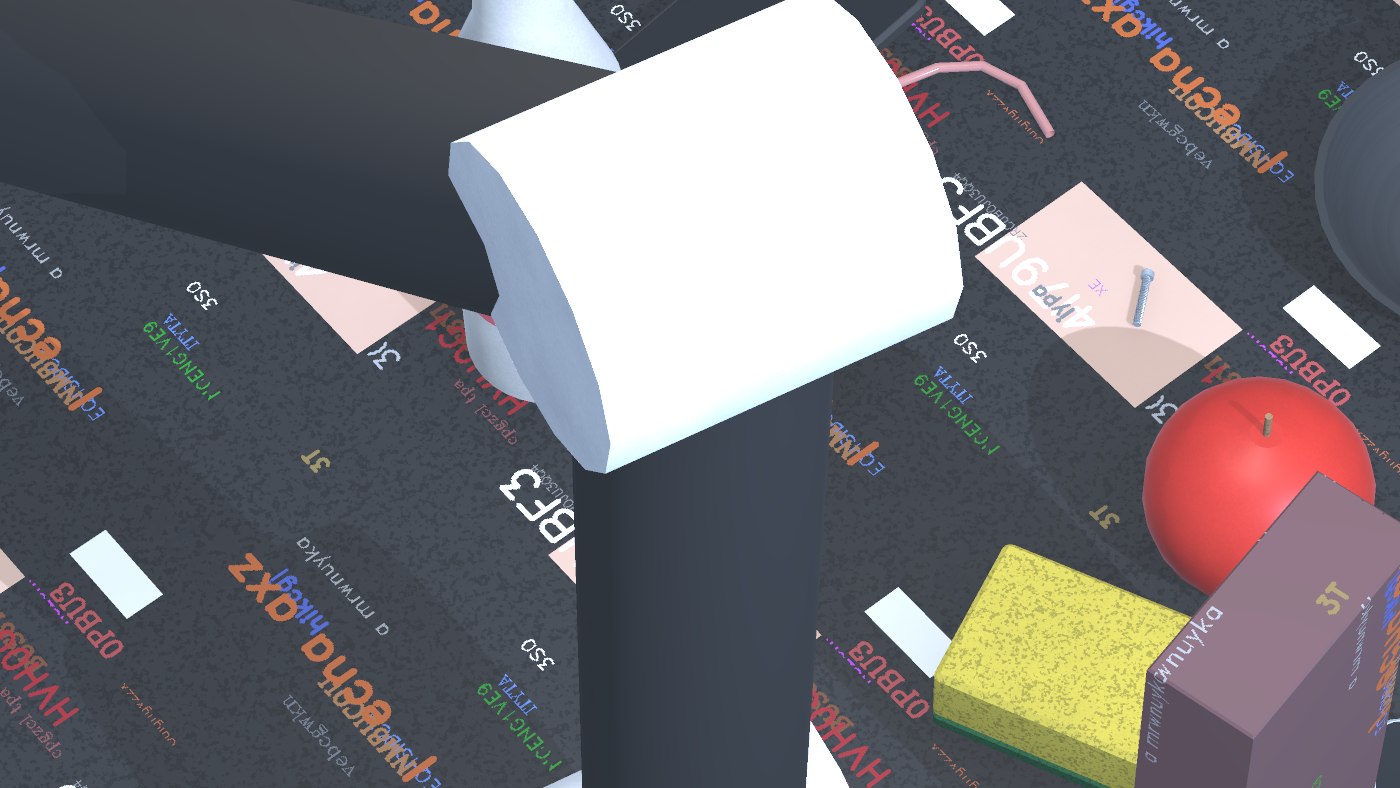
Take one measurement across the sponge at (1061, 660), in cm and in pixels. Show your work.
Physical size ≈ 6.4 cm
Edges: (1021, 760), (1095, 578)
Size in pixels = sqrt((1095 - 1021)^2 + (760 - 578)^2) = 196 px
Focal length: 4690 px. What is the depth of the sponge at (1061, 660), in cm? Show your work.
Depth = focal length * physical size / size in pixels = 4690 * 6.4 / 196 = 153.1 cm
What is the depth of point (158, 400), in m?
1.611
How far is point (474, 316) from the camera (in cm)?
158.4
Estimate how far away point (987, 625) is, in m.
1.516
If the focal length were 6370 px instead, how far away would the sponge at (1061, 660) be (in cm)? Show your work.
Depth = focal length * physical size / size in pixels = 6370 * 6.4 / 196 = 208.0 cm
